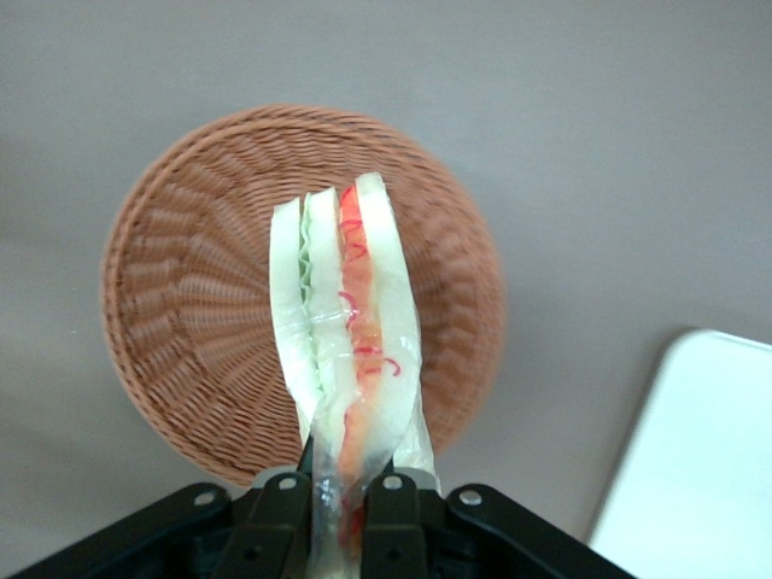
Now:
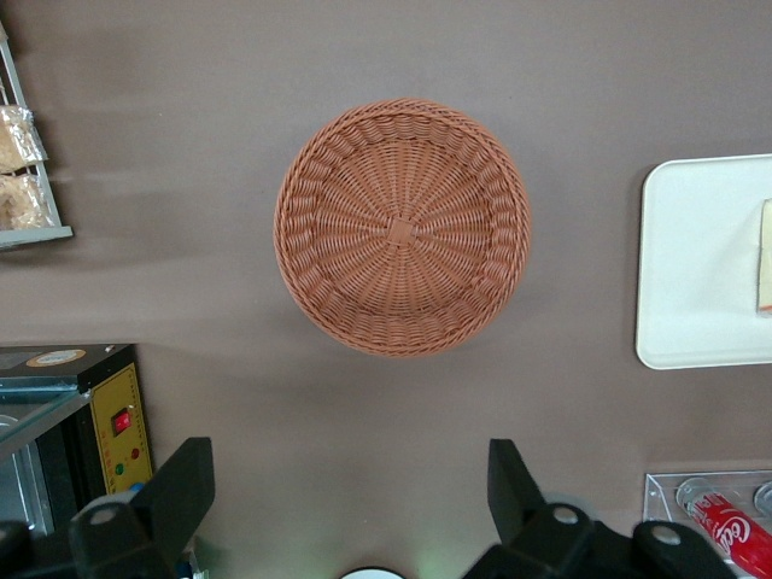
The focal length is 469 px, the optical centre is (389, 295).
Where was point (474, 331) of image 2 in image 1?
hidden
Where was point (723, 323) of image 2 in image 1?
[708, 561]
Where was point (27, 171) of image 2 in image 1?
out of view
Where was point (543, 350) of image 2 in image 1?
hidden
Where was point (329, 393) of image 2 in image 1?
[147, 490]
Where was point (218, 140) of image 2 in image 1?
[76, 80]
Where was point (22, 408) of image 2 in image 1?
out of view
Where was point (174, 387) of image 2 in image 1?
out of view
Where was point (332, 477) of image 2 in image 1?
out of view
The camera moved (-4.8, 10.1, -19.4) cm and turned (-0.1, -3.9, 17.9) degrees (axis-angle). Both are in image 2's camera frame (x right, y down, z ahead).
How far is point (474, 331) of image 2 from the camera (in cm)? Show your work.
Match in image 1: hidden, so can't triangulate
Depth ≈ 55.6 cm
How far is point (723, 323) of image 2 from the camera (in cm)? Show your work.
Match in image 1: (708, 561)
Lens distortion: small
Without the rotation = (708, 561) rotated by (0.1, 3.9, -17.9) degrees = (828, 453)
Parallax in y = 453 - 323 = 130 px
Pixels from centre = 453 - 295 = 158 px
Depth = (focal length · move down - pixels from centre · move ahead) / parallax = (469 · 10.1 - 158 · (-19.4)) / 130 = (4736.9 - (-3065.2)) / 130 = 7802.1 / 130 = 60.0 cm
